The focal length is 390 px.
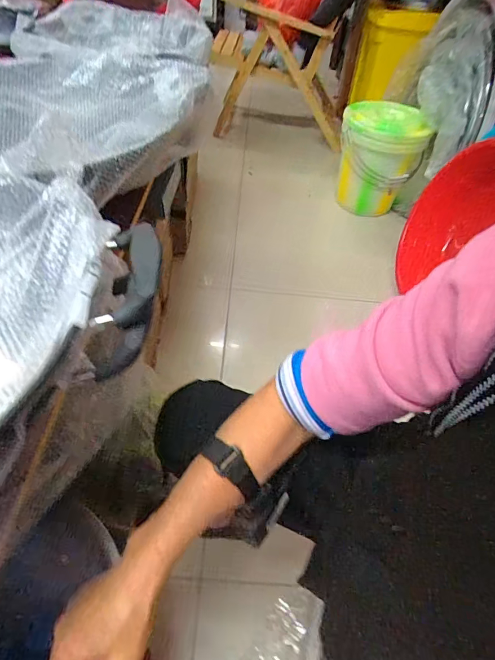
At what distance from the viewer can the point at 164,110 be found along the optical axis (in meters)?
0.649

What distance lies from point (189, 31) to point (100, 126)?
0.521m

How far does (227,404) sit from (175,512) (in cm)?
16.6

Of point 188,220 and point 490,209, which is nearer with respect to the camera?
point 490,209

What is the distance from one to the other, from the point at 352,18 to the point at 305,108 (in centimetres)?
64.2

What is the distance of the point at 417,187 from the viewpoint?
4.913 ft

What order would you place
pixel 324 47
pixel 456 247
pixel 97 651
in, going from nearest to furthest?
pixel 97 651 < pixel 456 247 < pixel 324 47

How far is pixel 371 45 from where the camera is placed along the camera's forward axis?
1616 mm

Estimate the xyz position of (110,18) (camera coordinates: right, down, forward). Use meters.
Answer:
(-0.374, -0.851, 1.074)

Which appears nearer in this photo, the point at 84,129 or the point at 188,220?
the point at 84,129

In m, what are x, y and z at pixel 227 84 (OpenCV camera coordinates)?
(-0.096, -1.172, 1.875)

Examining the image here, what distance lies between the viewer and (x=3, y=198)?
0.411 metres

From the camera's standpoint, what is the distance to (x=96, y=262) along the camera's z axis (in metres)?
0.319

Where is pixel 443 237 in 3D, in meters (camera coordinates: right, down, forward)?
(0.622, -0.293, 1.243)

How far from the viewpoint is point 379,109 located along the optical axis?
1.439 meters

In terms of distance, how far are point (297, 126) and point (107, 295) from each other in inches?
89.73

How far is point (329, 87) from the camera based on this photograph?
2045 mm

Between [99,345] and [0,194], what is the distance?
0.242 meters

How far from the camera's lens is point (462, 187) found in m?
1.123

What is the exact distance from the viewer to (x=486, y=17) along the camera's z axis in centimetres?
113.0

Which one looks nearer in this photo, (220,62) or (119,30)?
(119,30)

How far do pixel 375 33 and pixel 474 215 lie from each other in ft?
3.065

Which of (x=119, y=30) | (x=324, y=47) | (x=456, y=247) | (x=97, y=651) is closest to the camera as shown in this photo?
(x=97, y=651)
